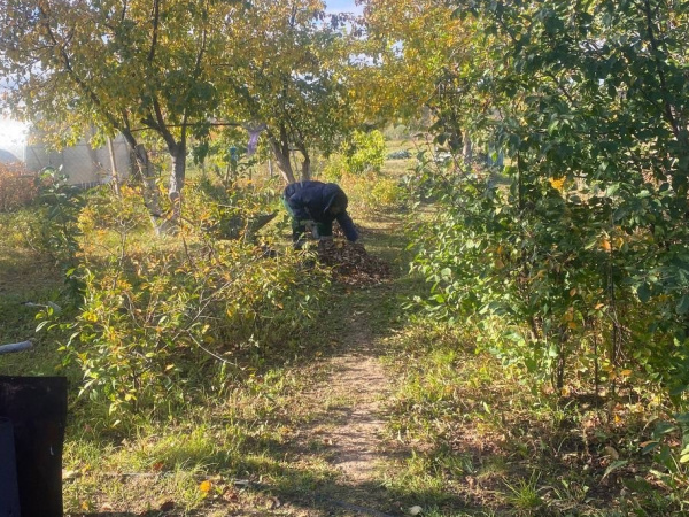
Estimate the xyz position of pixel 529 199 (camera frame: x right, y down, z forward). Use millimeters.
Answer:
(927, -297, 3479)

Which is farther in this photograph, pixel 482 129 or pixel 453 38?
pixel 453 38

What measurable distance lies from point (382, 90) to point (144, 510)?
7872 millimetres

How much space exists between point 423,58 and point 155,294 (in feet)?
21.9

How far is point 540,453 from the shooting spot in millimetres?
3436

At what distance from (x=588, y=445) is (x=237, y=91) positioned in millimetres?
6439

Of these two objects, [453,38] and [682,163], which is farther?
[453,38]

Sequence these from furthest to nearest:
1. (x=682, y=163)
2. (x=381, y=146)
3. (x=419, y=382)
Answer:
(x=381, y=146) → (x=419, y=382) → (x=682, y=163)

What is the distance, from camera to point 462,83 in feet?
12.5

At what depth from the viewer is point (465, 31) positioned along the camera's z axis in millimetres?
6765

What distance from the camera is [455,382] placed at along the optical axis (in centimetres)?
432

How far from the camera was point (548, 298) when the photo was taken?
349 centimetres

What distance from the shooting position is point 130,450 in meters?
3.70

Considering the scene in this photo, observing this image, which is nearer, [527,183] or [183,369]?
[527,183]

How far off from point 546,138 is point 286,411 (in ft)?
7.27

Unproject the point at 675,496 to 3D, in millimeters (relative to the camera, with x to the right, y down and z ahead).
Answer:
(1376, 992, 2921)

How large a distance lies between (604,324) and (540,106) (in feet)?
4.10

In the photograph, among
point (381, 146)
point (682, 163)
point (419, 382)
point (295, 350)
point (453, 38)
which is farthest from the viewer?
point (381, 146)

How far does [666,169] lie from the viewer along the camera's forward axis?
3.15m

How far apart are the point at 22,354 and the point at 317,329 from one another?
7.89ft

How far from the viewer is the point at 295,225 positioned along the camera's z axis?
781 centimetres

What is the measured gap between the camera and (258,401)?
4.26 metres

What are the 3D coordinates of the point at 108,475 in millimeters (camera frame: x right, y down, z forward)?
(-1213, 1113, 3451)
